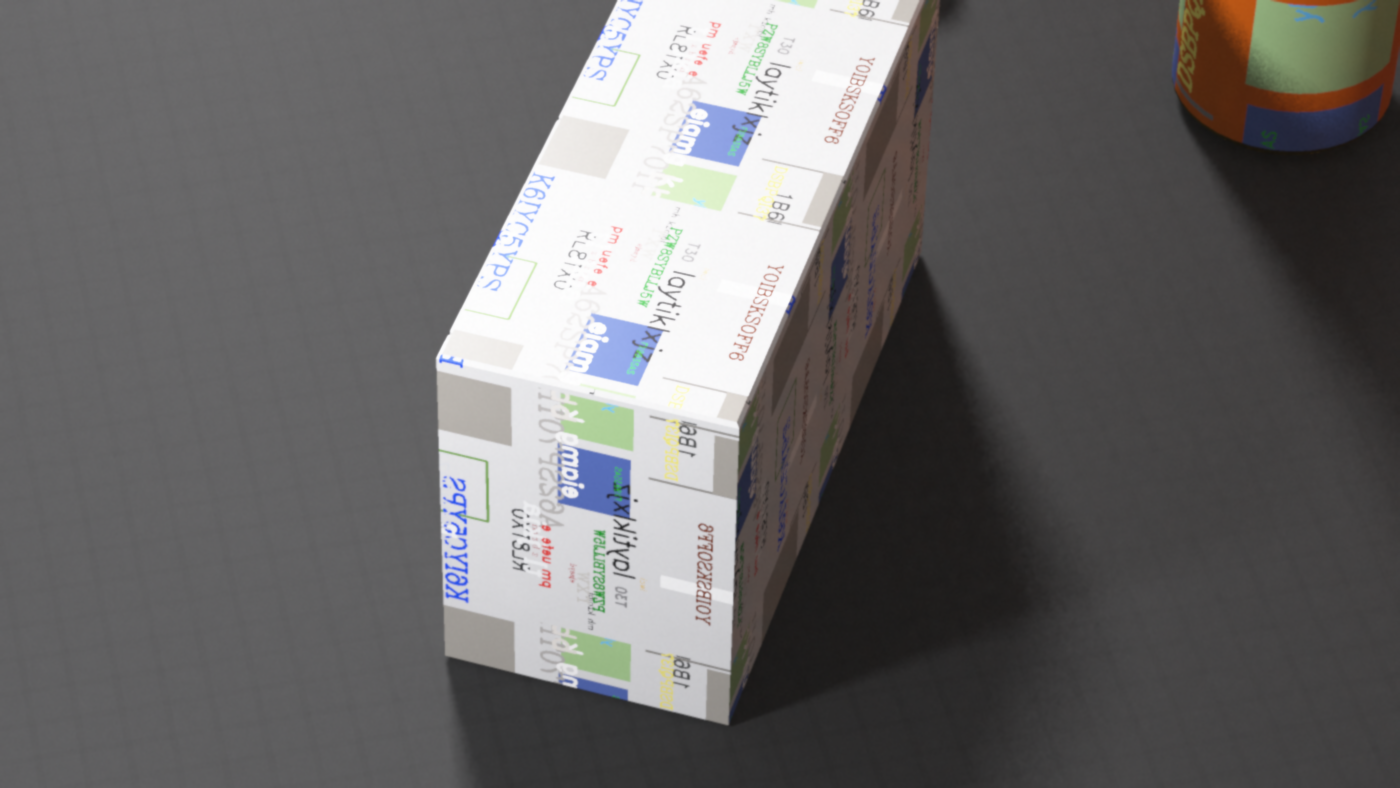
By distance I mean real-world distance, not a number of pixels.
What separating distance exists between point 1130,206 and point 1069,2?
0.076m

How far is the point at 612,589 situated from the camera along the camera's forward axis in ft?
3.062

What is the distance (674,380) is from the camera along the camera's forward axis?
89.8 centimetres

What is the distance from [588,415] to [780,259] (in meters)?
0.055

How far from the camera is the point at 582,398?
897 mm

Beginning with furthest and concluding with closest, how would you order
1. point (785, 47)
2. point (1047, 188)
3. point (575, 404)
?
1. point (1047, 188)
2. point (785, 47)
3. point (575, 404)

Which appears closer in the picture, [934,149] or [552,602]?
[552,602]

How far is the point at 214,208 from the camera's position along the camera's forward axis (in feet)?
3.490

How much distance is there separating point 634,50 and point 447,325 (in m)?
0.099

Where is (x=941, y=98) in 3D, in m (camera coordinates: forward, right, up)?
(1.097, 0.058, 0.071)

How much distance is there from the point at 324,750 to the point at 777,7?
0.615 feet

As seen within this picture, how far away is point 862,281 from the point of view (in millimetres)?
988

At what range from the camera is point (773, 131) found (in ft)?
3.122

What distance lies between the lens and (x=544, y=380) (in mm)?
898

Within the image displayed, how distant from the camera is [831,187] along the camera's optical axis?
939 mm

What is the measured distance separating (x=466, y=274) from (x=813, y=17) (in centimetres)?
11.9

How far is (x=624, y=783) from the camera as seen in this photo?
940 millimetres

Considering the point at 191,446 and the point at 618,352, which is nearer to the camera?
the point at 618,352

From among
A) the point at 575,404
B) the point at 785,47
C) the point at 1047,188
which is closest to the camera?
the point at 575,404

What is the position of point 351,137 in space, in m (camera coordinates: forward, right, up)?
(1.083, -0.083, 0.061)

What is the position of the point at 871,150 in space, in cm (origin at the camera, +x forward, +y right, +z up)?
(96.3, 3.6, 5.2)

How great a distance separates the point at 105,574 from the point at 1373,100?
0.323 meters
